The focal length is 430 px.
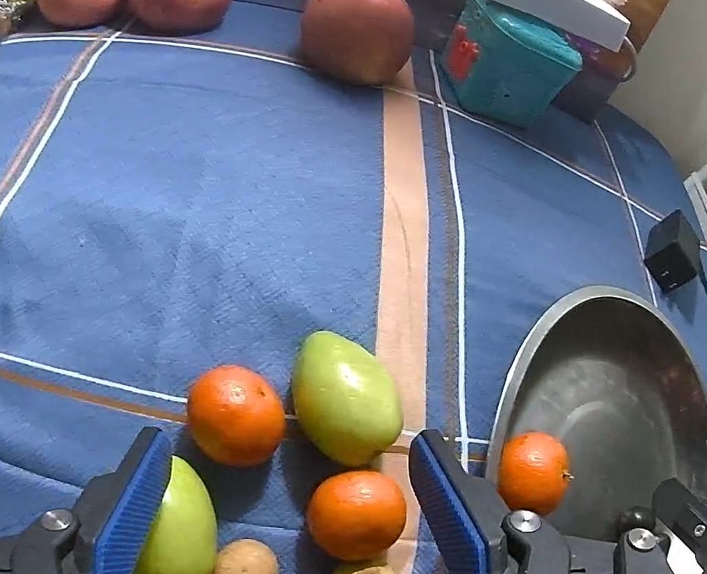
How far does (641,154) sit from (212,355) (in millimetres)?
497

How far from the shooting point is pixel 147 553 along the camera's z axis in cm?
10.2

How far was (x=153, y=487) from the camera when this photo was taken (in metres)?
0.093

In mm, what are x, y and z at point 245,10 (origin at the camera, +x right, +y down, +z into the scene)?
(-76, -222, 285)

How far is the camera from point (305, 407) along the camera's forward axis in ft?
0.489

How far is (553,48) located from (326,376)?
263mm

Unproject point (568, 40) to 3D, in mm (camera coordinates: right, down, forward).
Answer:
(163, -180, 251)

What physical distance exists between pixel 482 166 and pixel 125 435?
255mm

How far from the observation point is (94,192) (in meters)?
0.179

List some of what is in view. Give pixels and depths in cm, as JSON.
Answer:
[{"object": "blue worktop cloth", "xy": [138, 218], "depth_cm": 18.0}]

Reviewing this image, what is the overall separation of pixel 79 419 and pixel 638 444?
1.031 ft

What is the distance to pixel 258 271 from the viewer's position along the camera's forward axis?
186 millimetres

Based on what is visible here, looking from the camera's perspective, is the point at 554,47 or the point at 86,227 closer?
the point at 86,227

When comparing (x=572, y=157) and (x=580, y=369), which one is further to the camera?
(x=572, y=157)

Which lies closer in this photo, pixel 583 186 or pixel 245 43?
pixel 245 43

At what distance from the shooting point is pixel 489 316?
0.716 ft

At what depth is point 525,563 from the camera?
65 mm

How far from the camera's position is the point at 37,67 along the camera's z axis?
202 mm
